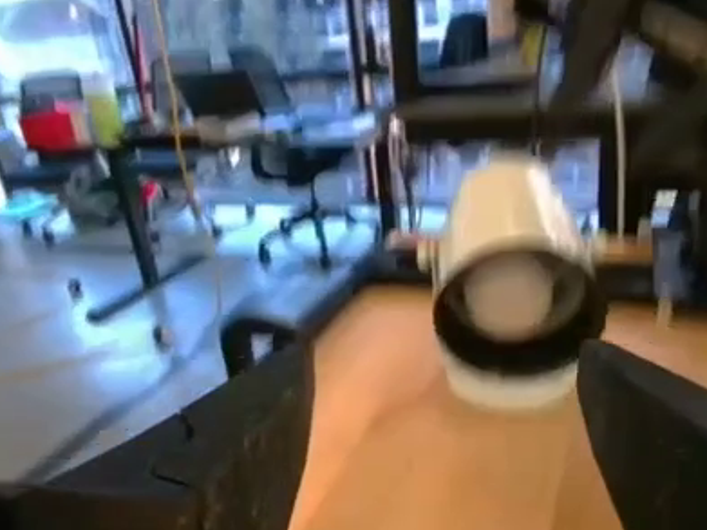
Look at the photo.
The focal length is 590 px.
- the point at column 637, row 485 distance to camera: 0.1m
- extra camera distance the point at column 254, row 207 compared to the point at column 114, row 442: 2.1m
- the point at column 264, row 71 vs the point at column 51, row 398 farther: The point at column 264, row 71
